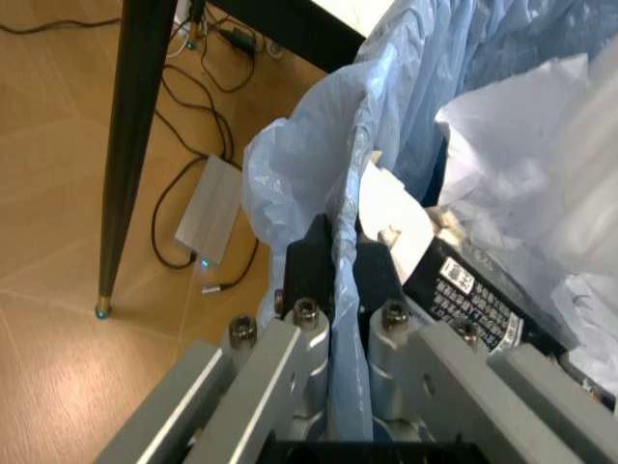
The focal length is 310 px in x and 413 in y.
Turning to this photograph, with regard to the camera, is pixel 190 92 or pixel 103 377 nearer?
pixel 103 377

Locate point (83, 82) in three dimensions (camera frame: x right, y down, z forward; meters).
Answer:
(-0.663, -0.342, 0.924)

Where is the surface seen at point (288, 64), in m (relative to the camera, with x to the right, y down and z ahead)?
(-0.080, -0.551, 1.340)

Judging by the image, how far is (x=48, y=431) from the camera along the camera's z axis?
64.8cm

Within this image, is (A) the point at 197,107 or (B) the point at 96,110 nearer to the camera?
(B) the point at 96,110

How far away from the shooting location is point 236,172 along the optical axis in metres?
1.005

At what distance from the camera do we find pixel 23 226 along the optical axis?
0.745 metres

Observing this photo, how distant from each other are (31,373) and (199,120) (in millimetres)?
682

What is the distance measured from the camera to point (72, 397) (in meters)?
0.681

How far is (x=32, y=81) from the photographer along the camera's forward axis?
86.2 cm

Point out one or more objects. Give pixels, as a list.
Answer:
- dark printed wrapper (473,295)

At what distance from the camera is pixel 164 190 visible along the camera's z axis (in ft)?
3.034

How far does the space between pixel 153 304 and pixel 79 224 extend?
9.42 inches

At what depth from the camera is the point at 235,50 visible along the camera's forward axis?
1.235m

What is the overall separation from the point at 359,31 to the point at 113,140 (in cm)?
34.6

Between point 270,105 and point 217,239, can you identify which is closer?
point 217,239

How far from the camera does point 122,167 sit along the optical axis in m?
0.437

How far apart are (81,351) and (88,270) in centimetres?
14.9
